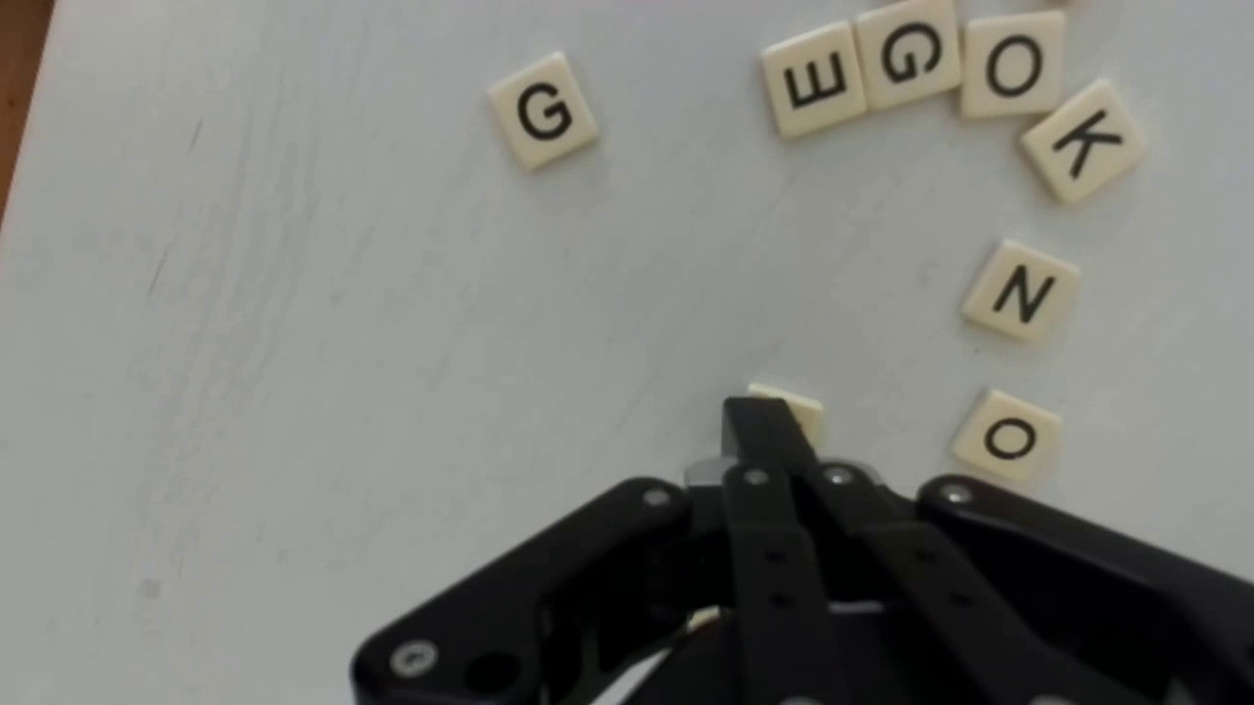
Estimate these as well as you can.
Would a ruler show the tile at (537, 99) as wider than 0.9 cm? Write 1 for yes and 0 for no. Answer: 1
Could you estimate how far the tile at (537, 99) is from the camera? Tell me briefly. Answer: Approximately 15.3 cm.
